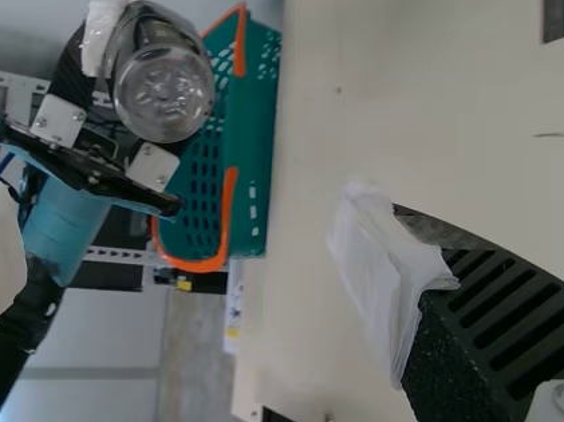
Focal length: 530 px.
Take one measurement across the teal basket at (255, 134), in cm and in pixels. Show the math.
Physical span ≈ 38.1 cm
Edge pixels: (207, 271), (229, 11)
Span in pixels = √((229 - 207)² + (271 - 11)²) = 261 px
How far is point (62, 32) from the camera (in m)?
1.137
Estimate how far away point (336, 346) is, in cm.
55.2
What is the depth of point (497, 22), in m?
0.414
